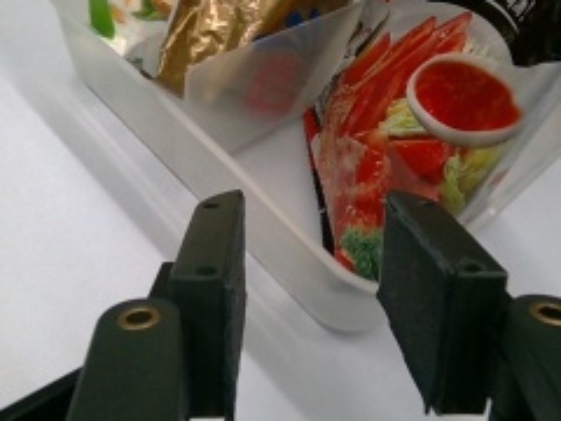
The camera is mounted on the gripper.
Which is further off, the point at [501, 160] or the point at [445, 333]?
The point at [501, 160].

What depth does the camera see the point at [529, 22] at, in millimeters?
Roughly 135 mm.

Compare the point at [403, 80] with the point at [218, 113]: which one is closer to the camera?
The point at [403, 80].

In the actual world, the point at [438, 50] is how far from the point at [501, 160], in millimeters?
Roughly 42 mm.

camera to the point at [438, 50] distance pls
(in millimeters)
Roughly 163 mm.

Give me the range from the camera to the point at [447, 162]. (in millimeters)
Roughly 153 mm.

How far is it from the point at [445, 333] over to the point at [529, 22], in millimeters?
Roughly 99 mm.

